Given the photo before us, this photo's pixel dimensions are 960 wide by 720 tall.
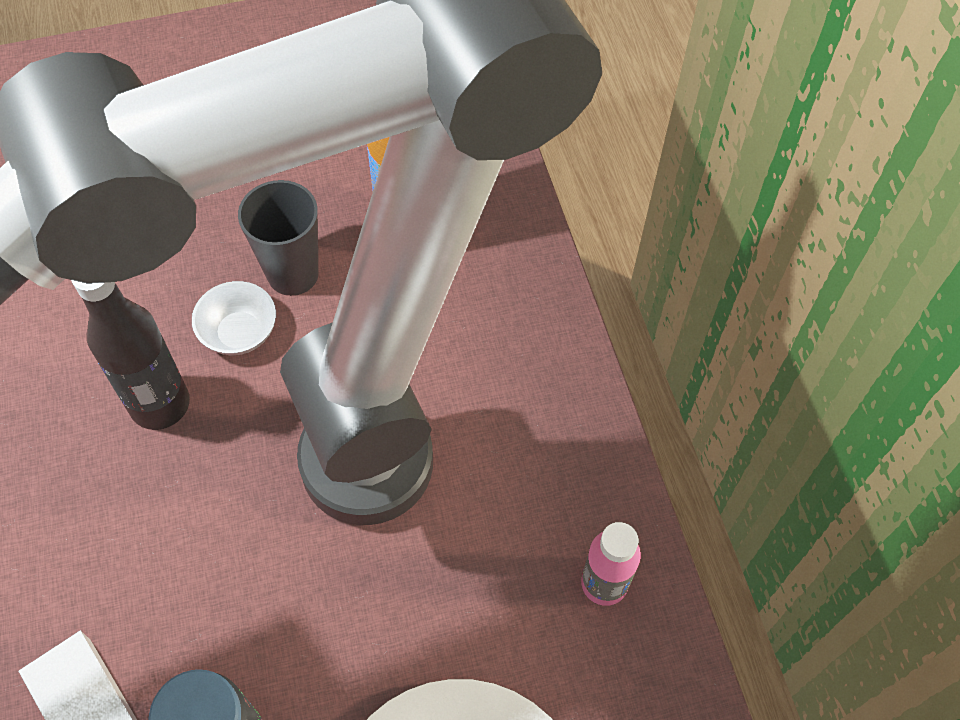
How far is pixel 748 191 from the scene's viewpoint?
5.171 ft

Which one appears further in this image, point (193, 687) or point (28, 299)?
point (28, 299)

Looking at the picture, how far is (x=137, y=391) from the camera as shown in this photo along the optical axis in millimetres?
1024

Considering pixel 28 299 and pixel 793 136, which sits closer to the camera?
pixel 28 299

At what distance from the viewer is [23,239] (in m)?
0.665

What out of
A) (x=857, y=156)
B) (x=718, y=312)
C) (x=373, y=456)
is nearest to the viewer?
(x=373, y=456)

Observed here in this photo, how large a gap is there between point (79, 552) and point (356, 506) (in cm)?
25.9

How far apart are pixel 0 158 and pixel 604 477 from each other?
751 mm

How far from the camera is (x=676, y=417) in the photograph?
6.954ft

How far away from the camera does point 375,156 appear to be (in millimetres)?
1059

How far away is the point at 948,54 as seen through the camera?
1051mm

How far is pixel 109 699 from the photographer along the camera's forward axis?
944 millimetres

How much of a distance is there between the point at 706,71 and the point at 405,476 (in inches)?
34.63

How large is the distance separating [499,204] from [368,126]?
23.00 inches

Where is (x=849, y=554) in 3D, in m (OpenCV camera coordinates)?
(0.497, 0.262, 1.522)

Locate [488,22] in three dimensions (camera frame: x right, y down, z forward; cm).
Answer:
(0.5, -18.0, 60.2)

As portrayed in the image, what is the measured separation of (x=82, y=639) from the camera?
0.968m
